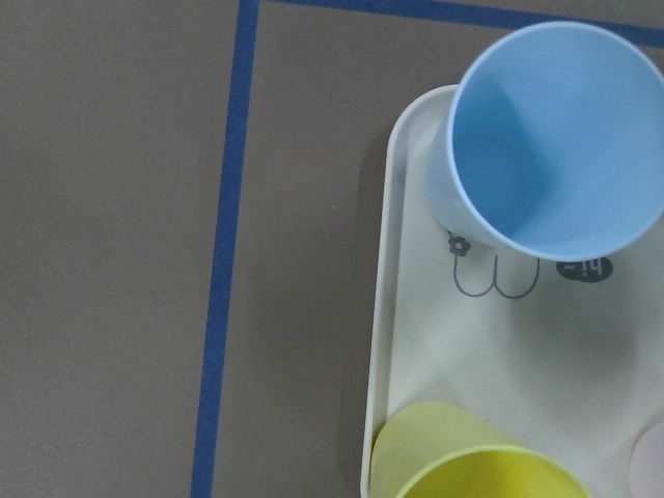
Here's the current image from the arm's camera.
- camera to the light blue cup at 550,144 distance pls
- Approx. 21.3 cm.
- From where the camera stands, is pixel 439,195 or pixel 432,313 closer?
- Pixel 439,195.
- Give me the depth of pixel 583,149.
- Approx. 19.5 cm.
